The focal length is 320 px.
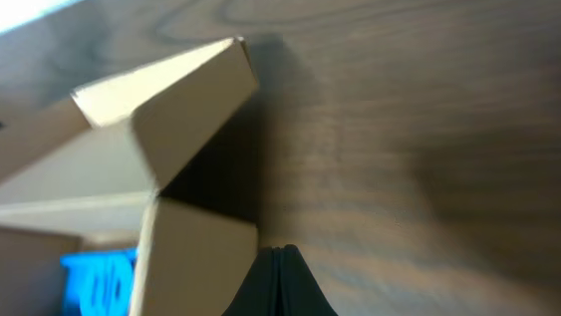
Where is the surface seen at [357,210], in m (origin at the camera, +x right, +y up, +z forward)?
(0.048, -0.033, 0.203)

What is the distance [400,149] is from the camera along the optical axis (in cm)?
20.3

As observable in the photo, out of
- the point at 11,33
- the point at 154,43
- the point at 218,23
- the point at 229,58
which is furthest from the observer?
the point at 11,33

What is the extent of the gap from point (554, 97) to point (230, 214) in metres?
0.212

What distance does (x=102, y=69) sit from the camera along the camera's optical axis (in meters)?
0.377

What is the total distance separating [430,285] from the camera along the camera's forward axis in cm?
17.4

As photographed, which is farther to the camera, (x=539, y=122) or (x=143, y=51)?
(x=143, y=51)

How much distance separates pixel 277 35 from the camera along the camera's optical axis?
275 millimetres

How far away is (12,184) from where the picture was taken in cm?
23.7

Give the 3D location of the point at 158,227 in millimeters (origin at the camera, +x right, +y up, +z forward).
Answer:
(-53, -30, 141)

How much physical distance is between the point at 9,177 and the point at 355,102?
27.0 centimetres

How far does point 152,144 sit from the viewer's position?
0.478ft

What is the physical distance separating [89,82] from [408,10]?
0.354m

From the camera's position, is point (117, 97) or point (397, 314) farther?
point (117, 97)

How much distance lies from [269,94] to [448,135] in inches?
5.28

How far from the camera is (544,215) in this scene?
16.1 cm

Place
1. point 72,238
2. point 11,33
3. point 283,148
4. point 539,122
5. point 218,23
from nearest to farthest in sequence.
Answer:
point 539,122 → point 283,148 → point 72,238 → point 218,23 → point 11,33

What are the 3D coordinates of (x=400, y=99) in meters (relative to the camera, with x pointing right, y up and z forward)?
(0.079, 0.039, 0.212)

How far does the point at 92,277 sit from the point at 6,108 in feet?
1.188

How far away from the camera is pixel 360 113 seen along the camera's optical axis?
0.221 metres

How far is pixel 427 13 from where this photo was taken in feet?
0.728

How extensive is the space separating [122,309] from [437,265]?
0.666ft

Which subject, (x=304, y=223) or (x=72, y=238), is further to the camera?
(x=72, y=238)
